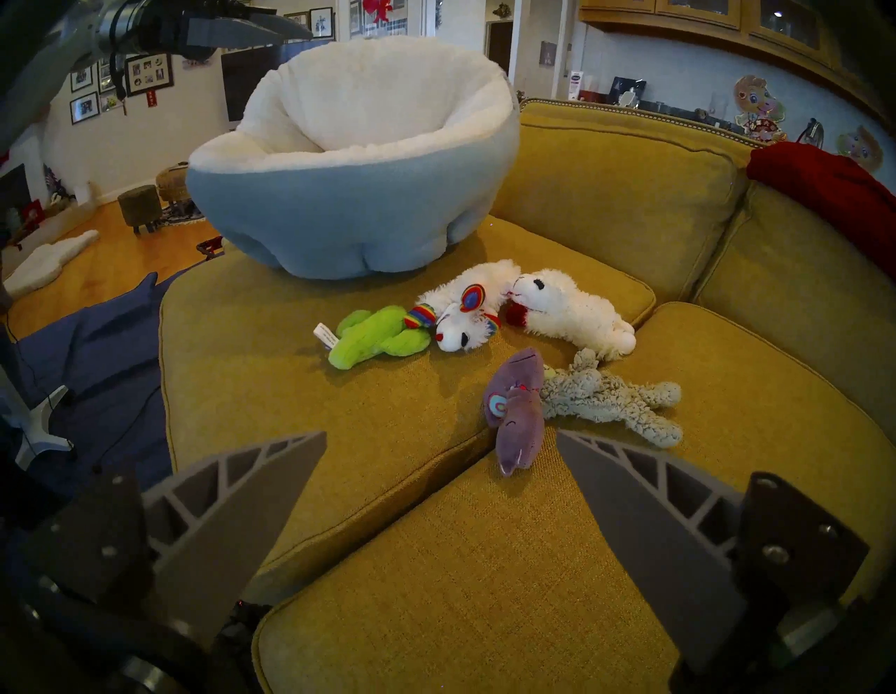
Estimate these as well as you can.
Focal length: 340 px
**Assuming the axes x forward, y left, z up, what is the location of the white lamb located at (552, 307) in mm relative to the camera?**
[387, -127, 42]

